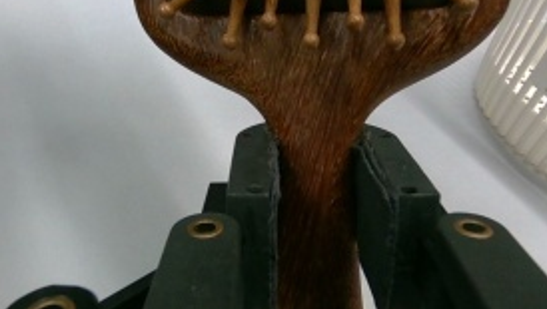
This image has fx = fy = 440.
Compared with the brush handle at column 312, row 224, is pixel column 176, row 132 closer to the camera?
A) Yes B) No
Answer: B
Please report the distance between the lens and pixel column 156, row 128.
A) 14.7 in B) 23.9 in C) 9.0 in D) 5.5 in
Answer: C
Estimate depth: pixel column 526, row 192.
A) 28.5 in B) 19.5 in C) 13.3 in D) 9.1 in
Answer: D
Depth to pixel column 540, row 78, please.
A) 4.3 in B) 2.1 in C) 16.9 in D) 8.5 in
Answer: D
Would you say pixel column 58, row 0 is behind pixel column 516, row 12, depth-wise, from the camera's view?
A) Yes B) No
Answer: A
